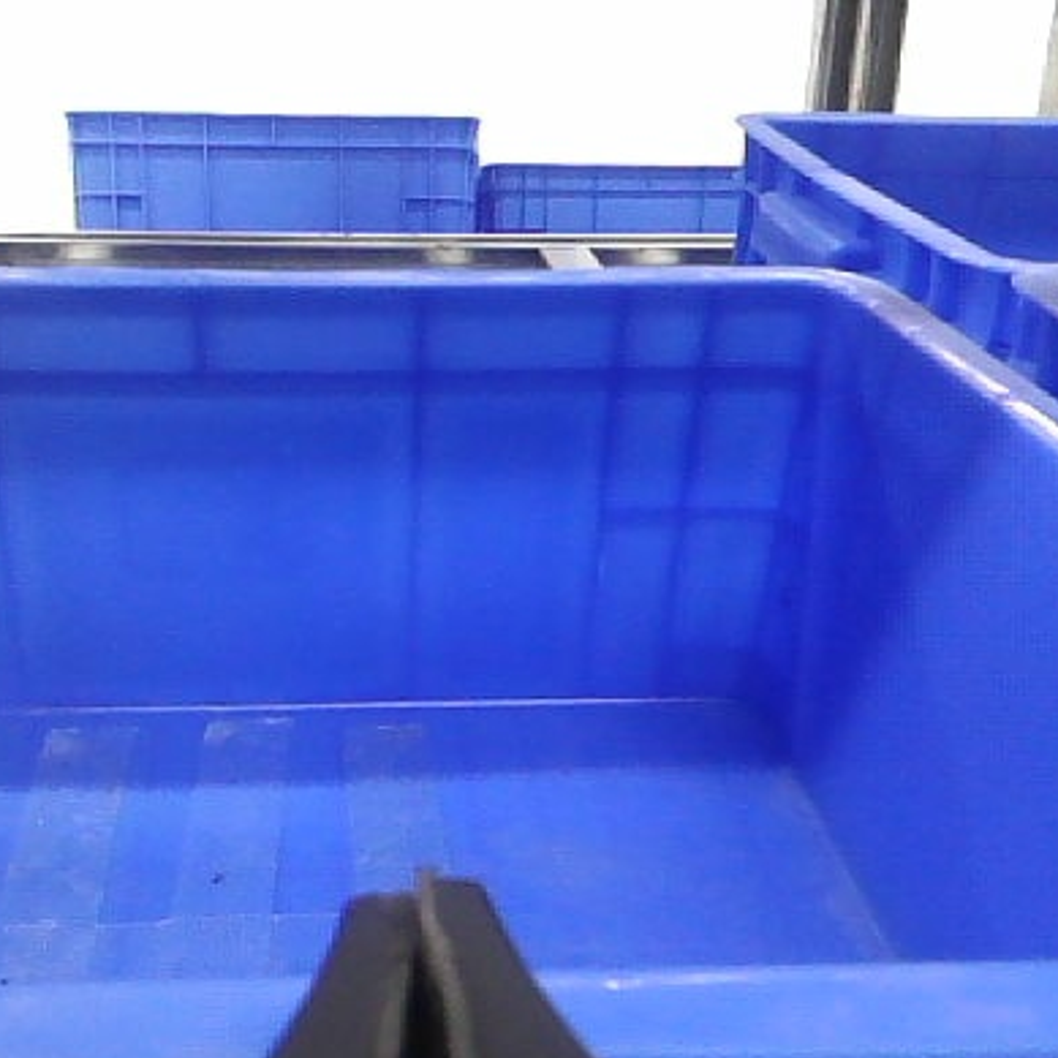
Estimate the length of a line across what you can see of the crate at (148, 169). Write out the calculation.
Physical span ≈ 43.1 cm
Opposite edges: (73, 170), (473, 176)
Apparent span = √((473 − 73)² + (176 − 170)²) = 400 px
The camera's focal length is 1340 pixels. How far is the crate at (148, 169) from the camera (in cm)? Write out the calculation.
Distance from the camera = focal length × physical span / apparent span = 1340 × 43.1 / 400 = 144.4 cm
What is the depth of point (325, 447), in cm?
44.3
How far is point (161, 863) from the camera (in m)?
0.418
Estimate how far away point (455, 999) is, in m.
0.091
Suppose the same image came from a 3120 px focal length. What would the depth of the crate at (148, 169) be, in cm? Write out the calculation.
Distance from the camera = focal length × physical span / apparent span = 3120 × 43.1 / 400 = 336.2 cm
